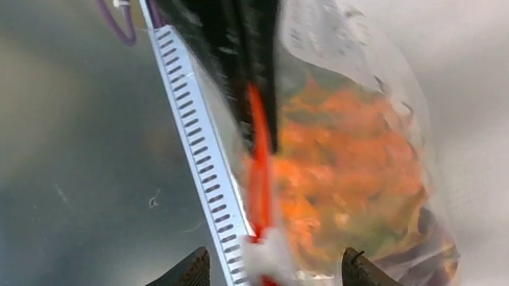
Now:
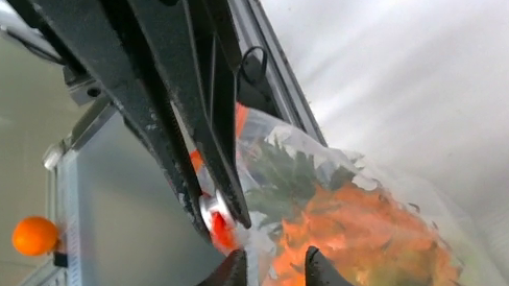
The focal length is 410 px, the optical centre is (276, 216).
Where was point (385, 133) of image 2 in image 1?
[354, 3]
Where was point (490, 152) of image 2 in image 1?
[460, 41]
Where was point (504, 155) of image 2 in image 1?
[472, 45]
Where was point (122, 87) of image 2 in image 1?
moved
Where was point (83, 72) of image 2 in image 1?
moved
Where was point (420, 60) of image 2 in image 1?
out of view
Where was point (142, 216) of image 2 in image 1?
[44, 70]
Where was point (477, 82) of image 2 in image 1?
out of view
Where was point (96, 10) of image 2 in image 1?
out of view
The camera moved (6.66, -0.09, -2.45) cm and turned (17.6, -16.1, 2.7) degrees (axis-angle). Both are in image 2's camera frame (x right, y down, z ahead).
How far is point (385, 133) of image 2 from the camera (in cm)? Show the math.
In image 1: (354, 3)
Lens distortion: small
With the camera's turn undone = (354, 3) rotated by (-17.6, 16.1, -2.7) degrees = (461, 128)
Disparity in x = 461 − 385 = 76 px
Pixels from centre = 461 − 276 = 185 px
Depth = (focal length × move right − pixels from centre × move ahead) ÷ disparity = (410 × 6.66 − 185 × (-2.45)) ÷ 76 = (2730.6 − (-453.25)) ÷ 76 = 3183.85 ÷ 76 = 41.9 cm
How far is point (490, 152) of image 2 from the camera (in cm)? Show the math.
In image 1: (460, 41)
Lens distortion: small
With the camera's turn undone = (460, 41) rotated by (-17.6, 16.1, -2.7) degrees = (590, 148)
Disparity in x = 590 − 490 = 100 px
Pixels from centre = 590 − 276 = 314 px
Depth = (focal length × move right − pixels from centre × move ahead) ÷ disparity = (410 × 6.66 − 314 × (-2.45)) ÷ 100 = (2730.6 − (-769.3)) ÷ 100 = 3499.9 ÷ 100 = 35.0 cm
